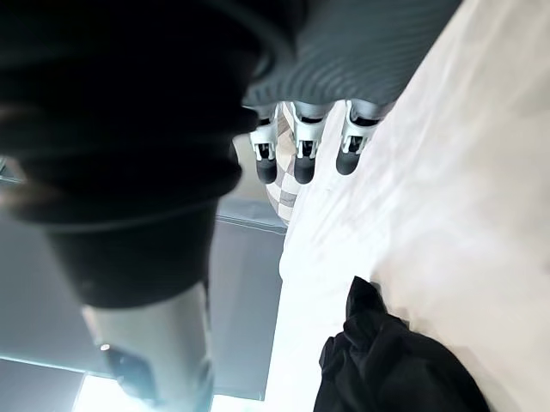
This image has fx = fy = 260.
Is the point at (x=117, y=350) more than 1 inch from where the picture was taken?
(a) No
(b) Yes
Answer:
(b)
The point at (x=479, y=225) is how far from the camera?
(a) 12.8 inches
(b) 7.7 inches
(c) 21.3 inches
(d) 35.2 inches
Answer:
(b)
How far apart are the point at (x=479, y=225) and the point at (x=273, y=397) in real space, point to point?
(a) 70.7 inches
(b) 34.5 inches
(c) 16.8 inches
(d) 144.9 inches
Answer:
(b)
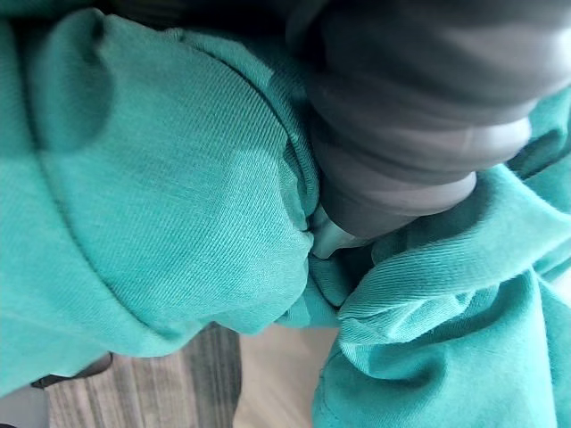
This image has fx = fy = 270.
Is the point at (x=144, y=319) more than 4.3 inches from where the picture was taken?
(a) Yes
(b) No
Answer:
(b)
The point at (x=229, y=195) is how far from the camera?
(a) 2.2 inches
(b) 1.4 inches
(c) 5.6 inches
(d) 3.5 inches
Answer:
(a)
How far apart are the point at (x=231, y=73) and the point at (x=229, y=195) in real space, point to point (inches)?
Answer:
1.0 inches
